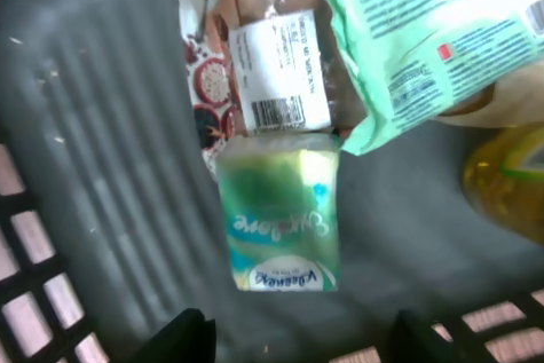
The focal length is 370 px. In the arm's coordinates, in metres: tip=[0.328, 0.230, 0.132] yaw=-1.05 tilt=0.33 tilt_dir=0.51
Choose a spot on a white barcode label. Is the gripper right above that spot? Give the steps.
White barcode label: pixel (280, 77)
Going straight down, the gripper lands at: (286, 254)
Gap right in the picture ≈ -0.004 m
Gap up in the picture ≈ 0.076 m
Picture right, in the arm's axes = (cos(yaw), sin(yaw)) = (cos(-1.05), sin(-1.05)) = (0.498, -0.867)
Picture up, in the arm's axes = (-sin(yaw), cos(yaw)) = (0.867, 0.498)
Move = gap right * picture right + gap up * picture up = -0.004 * (0.498, -0.867) + 0.076 * (0.867, 0.498) = (0.064, 0.041) m
Target = tip + move = (0.328, 0.230) + (0.064, 0.041) = (0.392, 0.271) m
Distance to move = sqrt(0.064^2 + 0.041^2) = 0.076 m
Lined up (within 0.02 m)? 0.076 >= 0.02, so no
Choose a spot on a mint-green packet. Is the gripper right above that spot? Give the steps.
Mint-green packet: pixel (439, 55)
Going straight down, the gripper lands at: (286, 254)
Gap right in the picture ≈ 0.055 m
Gap up in the picture ≈ 0.082 m
Picture right, in the arm's axes = (cos(yaw), sin(yaw)) = (cos(-1.05), sin(-1.05)) = (0.498, -0.867)
Picture up, in the arm's axes = (-sin(yaw), cos(yaw)) = (0.867, 0.498)
Move = gap right * picture right + gap up * picture up = 0.055 * (0.498, -0.867) + 0.082 * (0.867, 0.498) = (0.098, -0.007) m
Target = tip + move = (0.328, 0.230) + (0.098, -0.007) = (0.426, 0.223) m
Distance to move = sqrt(0.098^2 + (-0.007)^2) = 0.098 m
Lined up (within 0.02 m)? 0.098 >= 0.02, so no
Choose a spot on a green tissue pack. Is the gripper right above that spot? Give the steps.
Green tissue pack: pixel (280, 215)
Going straight down, the gripper lands at: (286, 254)
Gap right in the picture ≈ -0.003 m
Gap up in the picture ≈ 0.018 m
Picture right, in the arm's axes = (cos(yaw), sin(yaw)) = (cos(-1.05), sin(-1.05)) = (0.498, -0.867)
Picture up, in the arm's axes = (-sin(yaw), cos(yaw)) = (0.867, 0.498)
Move = gap right * picture right + gap up * picture up = -0.003 * (0.498, -0.867) + 0.018 * (0.867, 0.498) = (0.014, 0.012) m
Target = tip + move = (0.328, 0.230) + (0.014, 0.012) = (0.342, 0.242) m
Distance to move = sqrt(0.014^2 + 0.012^2) = 0.018 m
Lined up (within 0.02 m)? 0.018 < 0.02, so yes
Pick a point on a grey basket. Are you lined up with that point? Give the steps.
Grey basket: pixel (58, 164)
Going straight down, the gripper lands at: (286, 254)
Gap right in the picture ≈ -0.122 m
Gap up in the picture ≈ 0.038 m
Picture right, in the arm's axes = (cos(yaw), sin(yaw)) = (cos(-1.05), sin(-1.05)) = (0.498, -0.867)
Picture up, in the arm's axes = (-sin(yaw), cos(yaw)) = (0.867, 0.498)
Move = gap right * picture right + gap up * picture up = -0.122 * (0.498, -0.867) + 0.038 * (0.867, 0.498) = (-0.028, 0.125) m
Target = tip + move = (0.328, 0.230) + (-0.028, 0.125) = (0.300, 0.355) m
Distance to move = sqrt((-0.028)^2 + 0.125^2) = 0.128 m
Lined up (within 0.02 m)? 0.128 >= 0.02, so no
